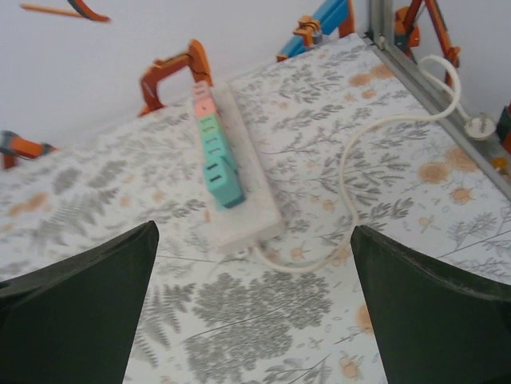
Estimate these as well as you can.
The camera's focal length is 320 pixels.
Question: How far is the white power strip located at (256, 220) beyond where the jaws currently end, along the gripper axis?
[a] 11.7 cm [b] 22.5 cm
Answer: a

